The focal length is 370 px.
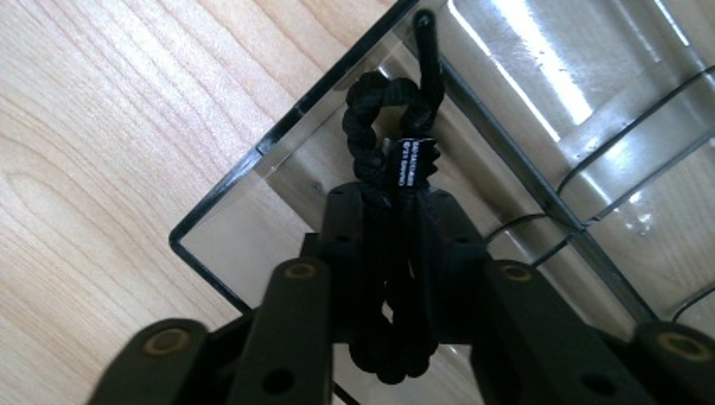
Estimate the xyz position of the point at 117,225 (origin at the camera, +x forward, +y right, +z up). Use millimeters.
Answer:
(118, -77, -7)

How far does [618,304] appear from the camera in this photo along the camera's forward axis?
0.377 feet

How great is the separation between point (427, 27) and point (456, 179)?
4.5 cm

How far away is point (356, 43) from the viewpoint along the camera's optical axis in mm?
99

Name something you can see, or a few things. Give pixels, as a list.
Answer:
- black braided cord (380,127)
- clear smoked box (253,181)

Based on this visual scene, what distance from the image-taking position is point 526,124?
102 millimetres

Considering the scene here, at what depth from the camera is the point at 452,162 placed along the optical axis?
10.6 centimetres

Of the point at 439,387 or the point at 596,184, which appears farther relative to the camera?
the point at 439,387

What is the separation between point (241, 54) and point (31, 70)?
2.46 inches

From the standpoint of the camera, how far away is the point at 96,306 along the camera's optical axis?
126 mm

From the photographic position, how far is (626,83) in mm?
98

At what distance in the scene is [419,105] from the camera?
81 mm

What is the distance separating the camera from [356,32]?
99 millimetres

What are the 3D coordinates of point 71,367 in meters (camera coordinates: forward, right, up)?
(0.134, -0.105, -0.061)

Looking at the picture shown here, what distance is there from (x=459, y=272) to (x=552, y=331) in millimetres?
20
